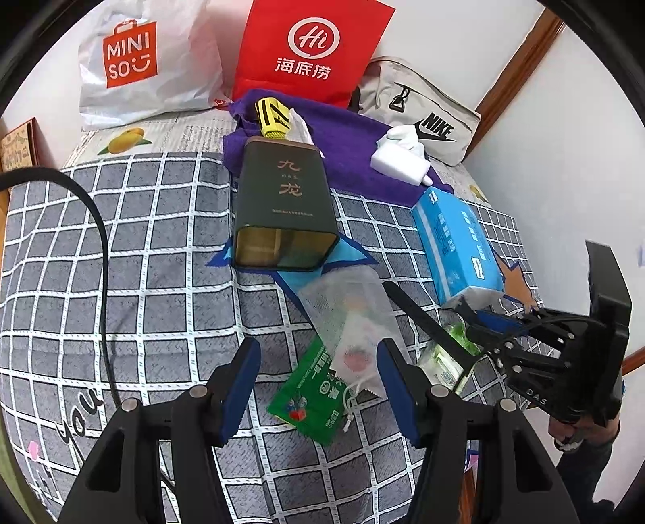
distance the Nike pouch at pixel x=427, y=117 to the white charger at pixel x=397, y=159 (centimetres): 22.1
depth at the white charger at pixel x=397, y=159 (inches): 12.7
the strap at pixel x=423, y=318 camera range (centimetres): 23.9
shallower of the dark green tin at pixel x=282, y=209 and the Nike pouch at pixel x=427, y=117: dark green tin
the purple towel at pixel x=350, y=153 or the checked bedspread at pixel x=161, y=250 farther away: purple towel
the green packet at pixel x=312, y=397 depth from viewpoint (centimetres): 17.1
